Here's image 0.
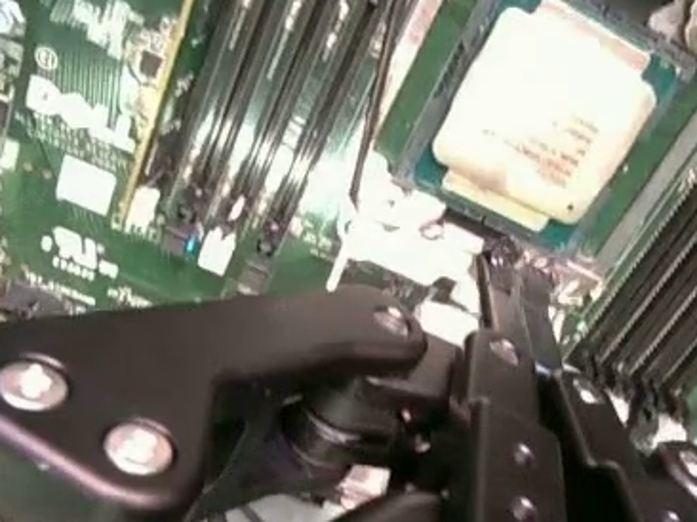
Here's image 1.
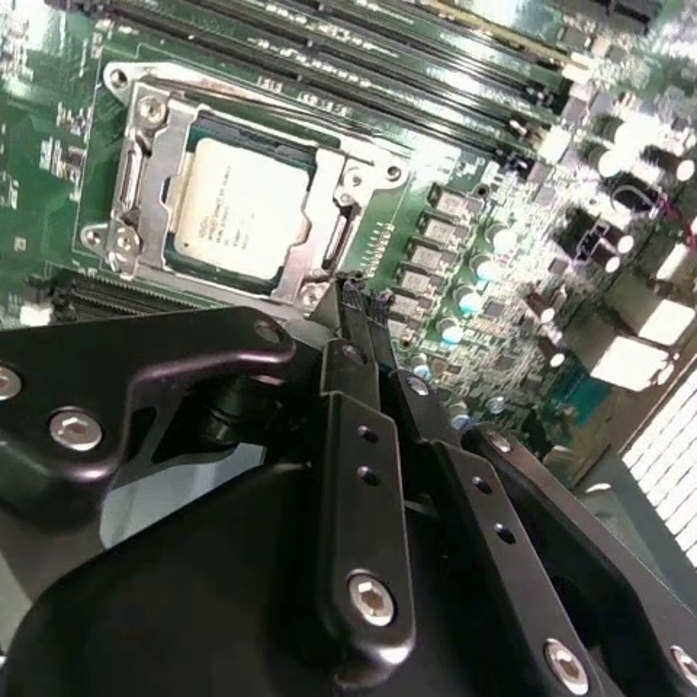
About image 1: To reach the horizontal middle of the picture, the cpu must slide right.
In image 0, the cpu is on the right.
